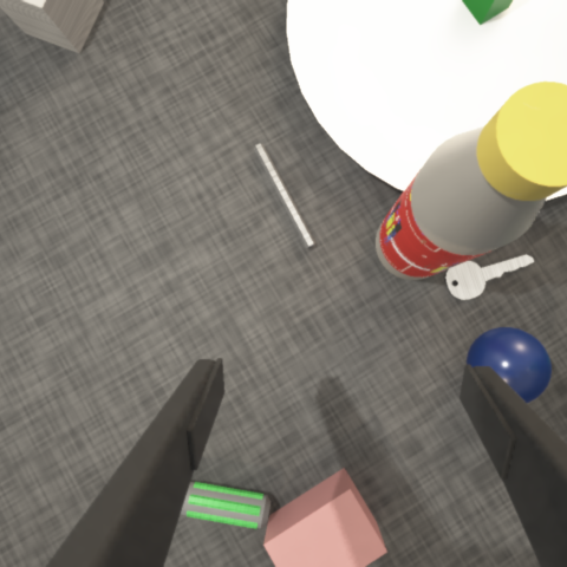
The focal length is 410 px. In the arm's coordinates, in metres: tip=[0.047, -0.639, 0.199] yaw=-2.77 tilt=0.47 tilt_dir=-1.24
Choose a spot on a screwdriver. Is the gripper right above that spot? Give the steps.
Screwdriver: at (226, 506)
Spot straight below the gripper: (327, 356)
Offset right in the image ≈ -0.055 m
Offset up in the image ≈ -0.080 m
Image right, in the arm's axes = (cos(yaw), sin(yaw)) = (cos(-2.77), sin(-2.77)) = (-0.932, -0.363)
Image up, in the arm's axes = (-sin(yaw), cos(yaw)) = (0.363, -0.932)
Move = offset right * image right + offset up * image up = -0.055 * (-0.932, -0.363) + (-0.080) * (0.363, -0.932) = (0.022, 0.095) m
Goal = tip + move = (0.047, -0.639) + (0.022, 0.095) = (0.069, -0.544) m
Distance to move = sqrt(0.022^2 + 0.095^2) = 0.098 m
Lined up (within 0.02 m)? 0.098 >= 0.02, so no
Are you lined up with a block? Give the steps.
Block: at (325, 528)
Spot straight below the gripper: (327, 356)
Offset right in the image ≈ 0.000 m
Offset up in the image ≈ -0.084 m
Image right, in the arm's axes = (cos(yaw), sin(yaw)) = (cos(-2.77), sin(-2.77)) = (-0.932, -0.363)
Image up, in the arm's axes = (-sin(yaw), cos(yaw)) = (0.363, -0.932)
Move = offset right * image right + offset up * image up = 0.000 * (-0.932, -0.363) + (-0.084) * (0.363, -0.932) = (-0.030, 0.078) m
Goal = tip + move = (0.047, -0.639) + (-0.030, 0.078) = (0.017, -0.561) m
Distance to move = sqrt((-0.030)^2 + 0.078^2) = 0.084 m
Lined up (within 0.02 m)? 0.084 >= 0.02, so no
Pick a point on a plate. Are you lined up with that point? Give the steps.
Plate: at (468, 69)
Spot straight below the gripper: (327, 356)
Offset right in the image ≈ 0.087 m
Offset up in the image ≈ 0.188 m
Image right, in the arm's axes = (cos(yaw), sin(yaw)) = (cos(-2.77), sin(-2.77)) = (-0.932, -0.363)
Image up, in the arm's axes = (-sin(yaw), cos(yaw)) = (0.363, -0.932)
Move = offset right * image right + offset up * image up = 0.087 * (-0.932, -0.363) + 0.188 * (0.363, -0.932) = (-0.013, -0.207) m
Goal = tip + move = (0.047, -0.639) + (-0.013, -0.207) = (0.034, -0.846) m
Distance to move = sqrt((-0.013)^2 + (-0.207)^2) = 0.207 m
Lined up (within 0.02 m)? 0.207 >= 0.02, so no
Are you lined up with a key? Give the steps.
Key: at (477, 277)
Spot straight below the gripper: (327, 356)
Offset right in the image ≈ 0.092 m
Offset up in the image ≈ 0.051 m
Image right, in the arm's axes = (cos(yaw), sin(yaw)) = (cos(-2.77), sin(-2.77)) = (-0.932, -0.363)
Image up, in the arm's axes = (-sin(yaw), cos(yaw)) = (0.363, -0.932)
Move = offset right * image right + offset up * image up = 0.092 * (-0.932, -0.363) + 0.051 * (0.363, -0.932) = (-0.067, -0.081) m
Goal = tip + move = (0.047, -0.639) + (-0.067, -0.081) = (-0.020, -0.720) m
Distance to move = sqrt((-0.067)^2 + (-0.081)^2) = 0.105 m
Lined up (within 0.02 m)? 0.105 >= 0.02, so no
